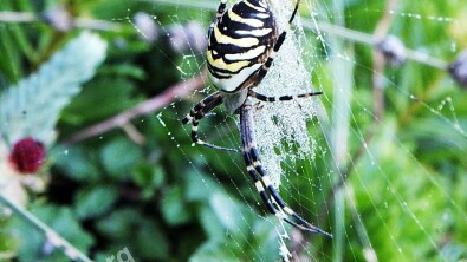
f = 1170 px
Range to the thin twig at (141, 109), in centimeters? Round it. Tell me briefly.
It's roughly 19 centimeters from the lens.
